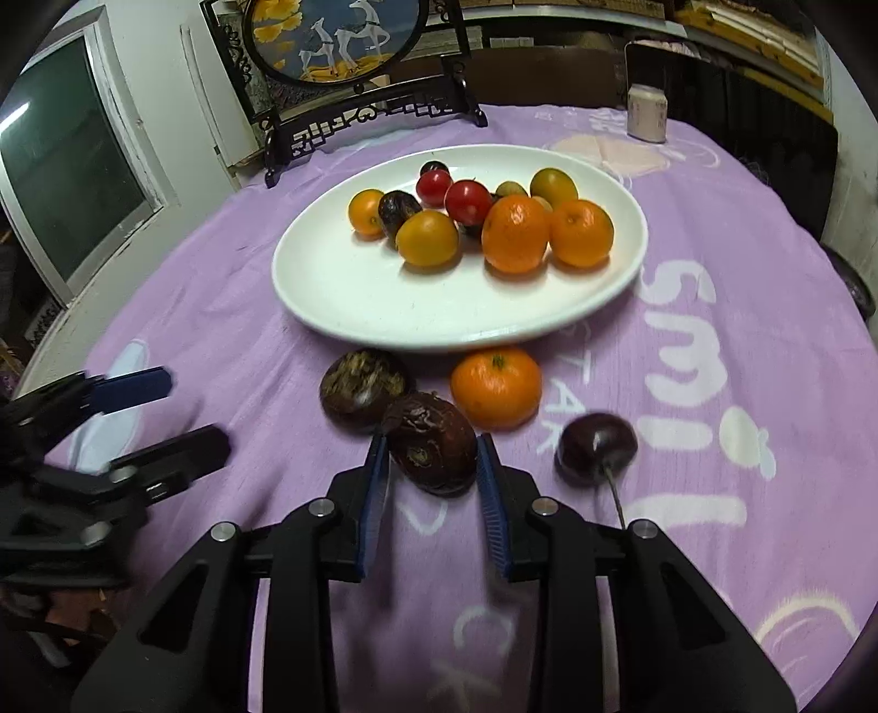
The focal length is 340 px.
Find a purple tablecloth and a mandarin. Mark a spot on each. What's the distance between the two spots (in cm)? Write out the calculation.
Purple tablecloth: pixel (231, 307), depth ≈ 24.2 cm
Mandarin: pixel (495, 387), depth ≈ 12.9 cm
Offset in the image plane ≈ 20.0 cm
Depth offset = 24.2 - 12.9 = 11.3 cm
Straight-line distance = √(offset in the image plane² + depth offset²) = √(20.0² + 11.3²) = 23.0 cm
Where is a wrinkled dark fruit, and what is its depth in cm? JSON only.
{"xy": [365, 390], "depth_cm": 14.1}
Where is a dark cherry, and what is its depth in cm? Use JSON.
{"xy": [597, 447], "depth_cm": 10.7}
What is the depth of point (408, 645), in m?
0.090
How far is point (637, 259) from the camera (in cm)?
14.5
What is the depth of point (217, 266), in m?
0.306
